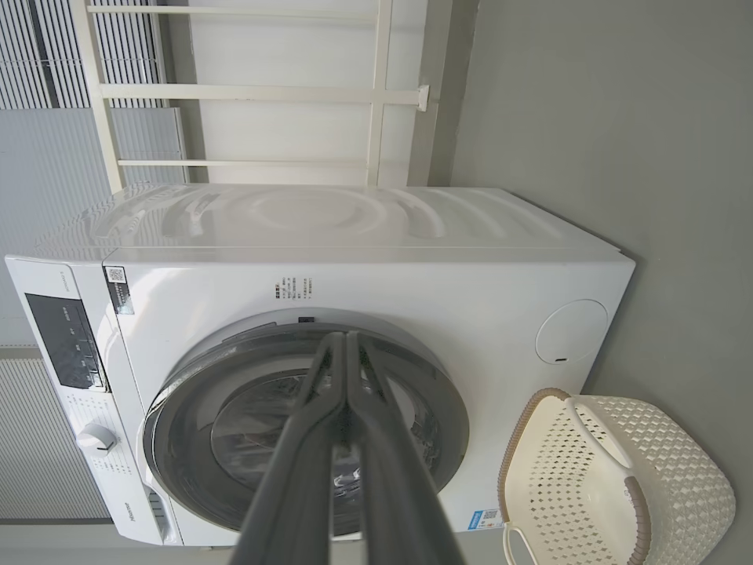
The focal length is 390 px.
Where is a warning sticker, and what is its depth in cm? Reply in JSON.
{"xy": [293, 289], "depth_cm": 43.7}
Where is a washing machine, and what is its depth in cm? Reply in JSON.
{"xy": [189, 289], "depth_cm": 42.9}
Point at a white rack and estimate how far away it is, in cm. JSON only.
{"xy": [377, 96], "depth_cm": 109.3}
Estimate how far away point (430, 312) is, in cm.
45.8
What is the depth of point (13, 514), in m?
1.80
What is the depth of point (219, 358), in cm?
42.1
